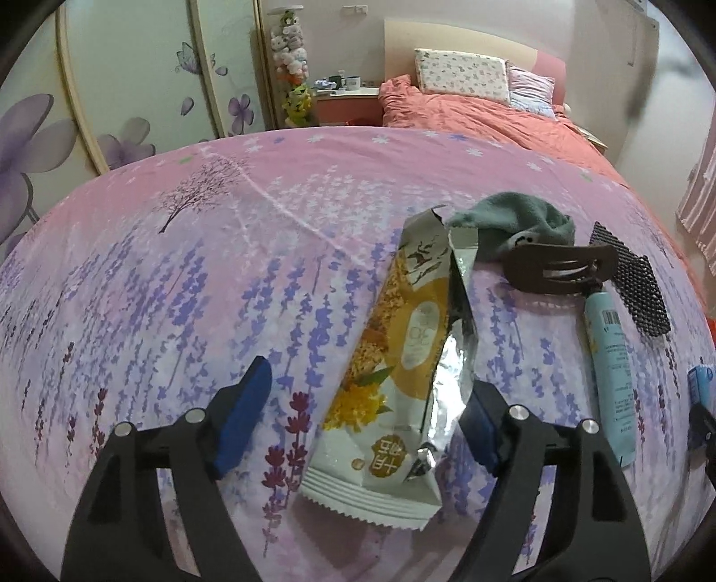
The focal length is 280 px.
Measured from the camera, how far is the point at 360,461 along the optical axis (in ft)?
0.255

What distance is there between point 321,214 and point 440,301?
0.387ft

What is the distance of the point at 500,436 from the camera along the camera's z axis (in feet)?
0.214

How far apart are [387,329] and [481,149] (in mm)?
278

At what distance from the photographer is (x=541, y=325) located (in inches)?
5.15

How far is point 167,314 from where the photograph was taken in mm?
142

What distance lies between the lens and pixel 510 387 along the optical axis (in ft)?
0.366

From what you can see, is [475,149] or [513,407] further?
[475,149]

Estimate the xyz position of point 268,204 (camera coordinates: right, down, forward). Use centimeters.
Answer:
(-7.0, -7.0, 20.2)

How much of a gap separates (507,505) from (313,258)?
154 mm

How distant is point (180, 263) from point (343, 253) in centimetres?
11.8

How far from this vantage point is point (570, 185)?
0.236m

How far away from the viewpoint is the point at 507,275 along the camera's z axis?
0.473 ft

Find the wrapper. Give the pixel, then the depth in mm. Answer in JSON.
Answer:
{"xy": [398, 358], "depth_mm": 100}

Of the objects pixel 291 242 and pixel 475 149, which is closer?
pixel 291 242

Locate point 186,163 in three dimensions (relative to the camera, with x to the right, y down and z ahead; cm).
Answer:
(-22.4, -17.0, 28.4)

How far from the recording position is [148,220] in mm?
209

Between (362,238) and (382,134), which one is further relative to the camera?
(382,134)
